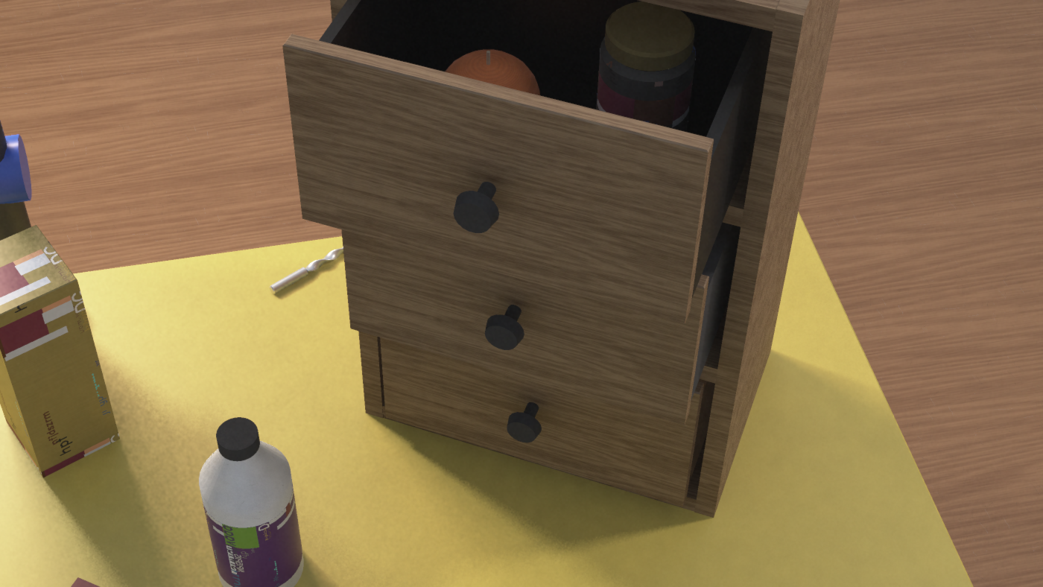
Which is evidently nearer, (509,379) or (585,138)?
(585,138)

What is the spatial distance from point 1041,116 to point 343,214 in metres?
1.94

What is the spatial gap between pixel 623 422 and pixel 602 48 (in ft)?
1.09

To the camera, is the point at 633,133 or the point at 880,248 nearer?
the point at 633,133

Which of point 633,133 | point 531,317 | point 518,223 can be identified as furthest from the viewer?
point 531,317

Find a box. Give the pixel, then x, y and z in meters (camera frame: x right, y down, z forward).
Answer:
(48, 357), at (-0.367, 0.050, 1.276)

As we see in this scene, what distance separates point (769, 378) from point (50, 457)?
616mm

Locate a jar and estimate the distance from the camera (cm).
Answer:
[647, 65], 104.7 cm

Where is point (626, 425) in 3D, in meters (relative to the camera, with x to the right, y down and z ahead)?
(0.082, 0.103, 1.280)

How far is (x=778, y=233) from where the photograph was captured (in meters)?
1.21

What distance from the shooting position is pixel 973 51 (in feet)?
9.27

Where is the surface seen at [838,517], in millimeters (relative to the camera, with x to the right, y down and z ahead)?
(260, 184, 1347)

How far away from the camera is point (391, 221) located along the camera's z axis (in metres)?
1.05

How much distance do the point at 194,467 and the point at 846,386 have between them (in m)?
0.57

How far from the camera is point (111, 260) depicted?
8.061ft

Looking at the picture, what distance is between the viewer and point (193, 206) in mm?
2537

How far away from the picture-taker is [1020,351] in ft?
7.76

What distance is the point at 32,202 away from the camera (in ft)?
8.32

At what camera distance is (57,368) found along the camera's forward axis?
4.231ft
